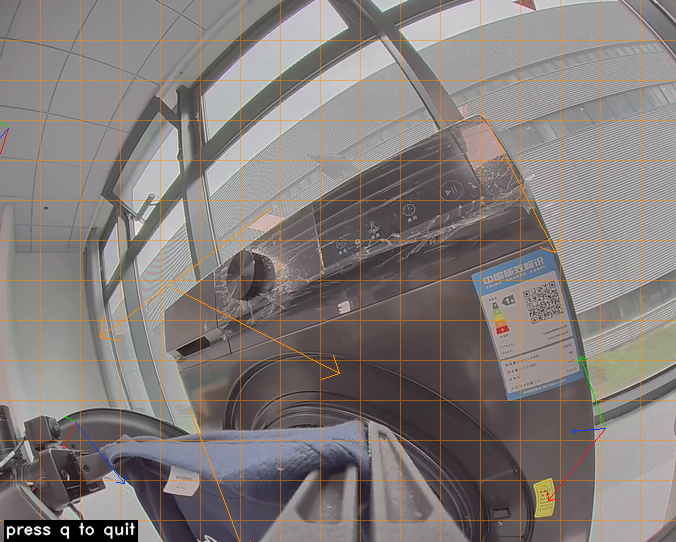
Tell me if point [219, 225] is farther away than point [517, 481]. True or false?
True.
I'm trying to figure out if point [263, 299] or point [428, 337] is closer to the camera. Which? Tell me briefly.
Should be point [428, 337].
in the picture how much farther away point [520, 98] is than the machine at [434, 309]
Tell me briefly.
About 55.3 centimetres.
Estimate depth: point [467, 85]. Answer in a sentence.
The depth is 84.0 centimetres.
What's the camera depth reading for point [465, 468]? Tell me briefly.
Somewhere near 18.1 centimetres.
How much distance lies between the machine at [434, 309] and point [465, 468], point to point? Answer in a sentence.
It comes to 16.6 centimetres.
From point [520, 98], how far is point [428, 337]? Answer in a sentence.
I get 114.0 centimetres.
